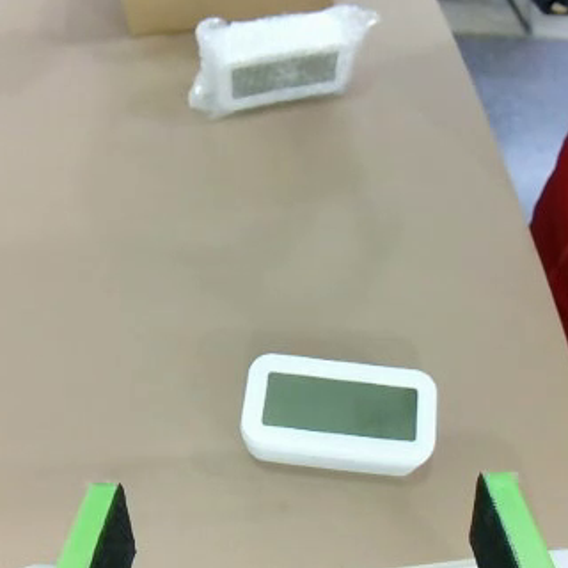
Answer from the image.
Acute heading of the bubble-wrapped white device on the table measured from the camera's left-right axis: 10 degrees
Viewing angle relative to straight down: 31 degrees
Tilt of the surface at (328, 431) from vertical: 89 degrees
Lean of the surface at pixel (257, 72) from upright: 4 degrees
